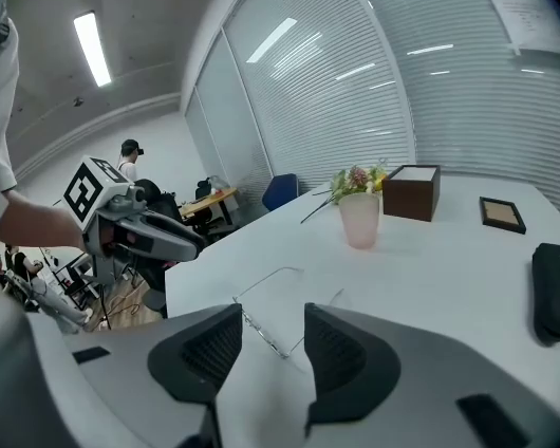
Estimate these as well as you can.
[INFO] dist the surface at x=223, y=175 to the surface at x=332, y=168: 188 cm
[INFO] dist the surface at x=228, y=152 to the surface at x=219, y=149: 30 cm
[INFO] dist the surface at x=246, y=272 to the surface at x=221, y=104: 194 cm
